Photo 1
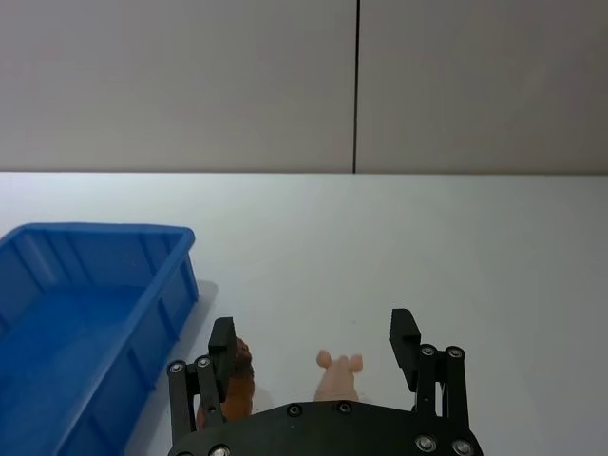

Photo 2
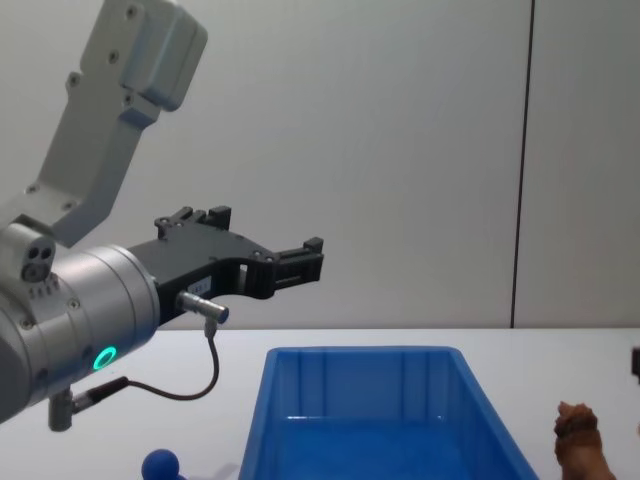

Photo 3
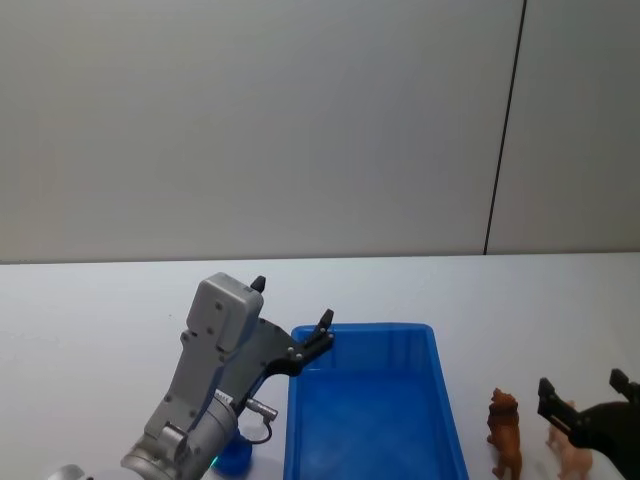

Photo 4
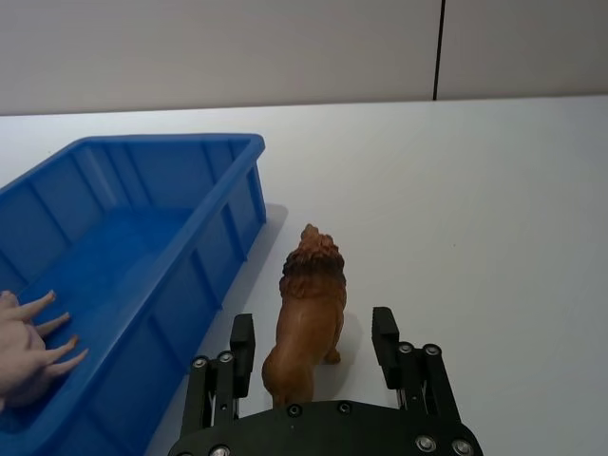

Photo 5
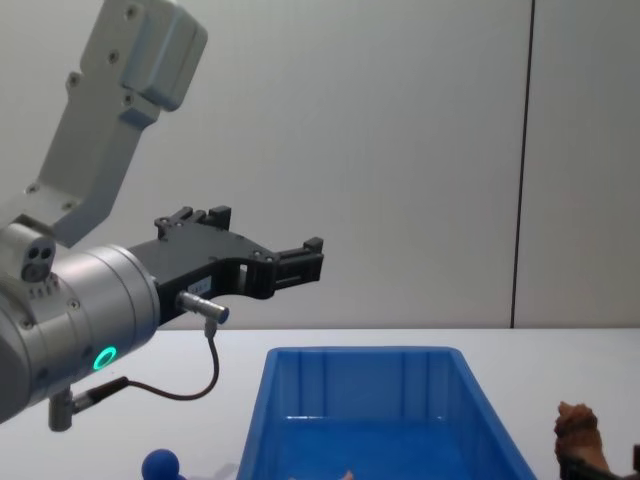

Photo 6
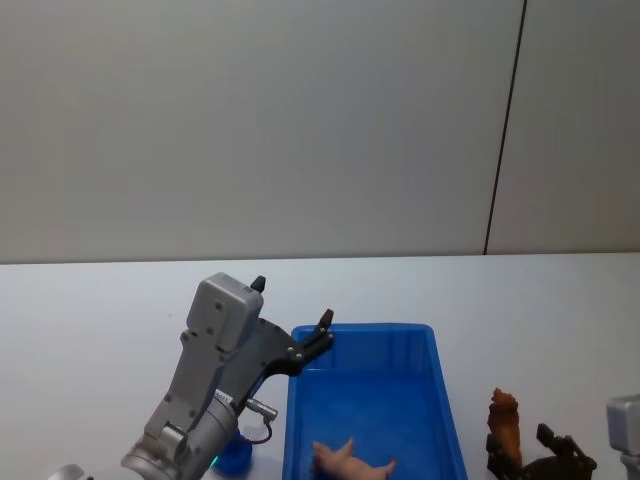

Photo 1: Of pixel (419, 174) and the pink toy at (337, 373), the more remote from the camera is pixel (419, 174).
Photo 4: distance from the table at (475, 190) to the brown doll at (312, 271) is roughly 21.2 centimetres
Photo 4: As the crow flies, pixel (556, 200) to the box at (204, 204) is 27.3 centimetres.
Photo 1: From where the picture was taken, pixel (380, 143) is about 53.9 centimetres away.
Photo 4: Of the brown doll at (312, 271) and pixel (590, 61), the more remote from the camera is pixel (590, 61).
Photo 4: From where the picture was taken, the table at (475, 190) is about 32.3 centimetres away.
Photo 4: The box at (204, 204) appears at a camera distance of 22.1 centimetres.
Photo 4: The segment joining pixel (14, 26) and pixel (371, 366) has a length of 69.1 centimetres.
